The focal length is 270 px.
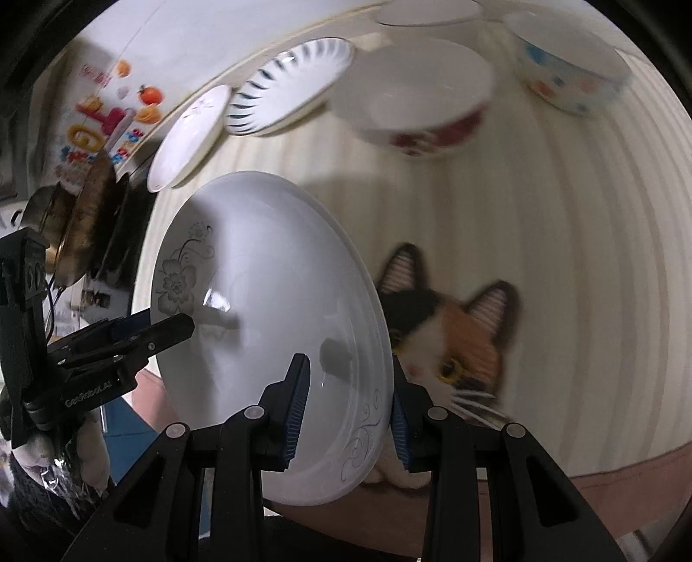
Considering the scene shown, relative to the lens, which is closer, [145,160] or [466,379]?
[466,379]

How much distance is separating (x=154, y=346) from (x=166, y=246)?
6.9 centimetres

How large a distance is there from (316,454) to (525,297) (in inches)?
5.64

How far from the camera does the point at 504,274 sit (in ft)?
0.455

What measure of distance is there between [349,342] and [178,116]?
0.553 metres

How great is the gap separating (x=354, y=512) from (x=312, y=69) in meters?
0.454

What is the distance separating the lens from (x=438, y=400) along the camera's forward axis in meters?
0.144

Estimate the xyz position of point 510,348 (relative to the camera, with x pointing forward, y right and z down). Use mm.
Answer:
(132, 95, 31)

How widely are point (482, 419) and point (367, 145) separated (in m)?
0.212

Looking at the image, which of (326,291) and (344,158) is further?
(344,158)

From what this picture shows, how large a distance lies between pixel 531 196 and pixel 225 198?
0.604ft

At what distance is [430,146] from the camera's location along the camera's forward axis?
128 millimetres

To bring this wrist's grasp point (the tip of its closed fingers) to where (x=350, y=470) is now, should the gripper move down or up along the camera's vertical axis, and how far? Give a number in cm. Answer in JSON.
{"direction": "down", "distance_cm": 3.7}

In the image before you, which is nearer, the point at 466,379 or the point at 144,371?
the point at 466,379

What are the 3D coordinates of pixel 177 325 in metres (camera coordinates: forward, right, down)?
(0.156, -0.115, 0.021)

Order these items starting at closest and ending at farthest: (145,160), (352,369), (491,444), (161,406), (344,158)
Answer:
(491,444), (352,369), (344,158), (161,406), (145,160)

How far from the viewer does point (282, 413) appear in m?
0.075

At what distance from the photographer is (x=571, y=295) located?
0.387 ft

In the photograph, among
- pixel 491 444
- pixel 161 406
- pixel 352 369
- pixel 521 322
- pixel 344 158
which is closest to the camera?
pixel 491 444

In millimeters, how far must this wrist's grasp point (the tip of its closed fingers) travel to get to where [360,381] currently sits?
26

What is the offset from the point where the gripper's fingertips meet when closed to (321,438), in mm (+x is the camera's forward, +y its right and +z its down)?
(-12, -13, 34)

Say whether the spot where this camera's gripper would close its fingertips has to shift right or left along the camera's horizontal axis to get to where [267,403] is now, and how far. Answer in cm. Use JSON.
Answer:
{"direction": "left", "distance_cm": 2.7}

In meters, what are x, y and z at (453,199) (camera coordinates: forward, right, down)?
(0.157, 0.070, -0.062)

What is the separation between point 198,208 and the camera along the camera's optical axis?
131mm

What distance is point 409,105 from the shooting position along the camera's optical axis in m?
0.174

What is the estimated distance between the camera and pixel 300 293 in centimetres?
12.9

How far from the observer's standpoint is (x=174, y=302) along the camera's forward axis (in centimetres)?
15.9
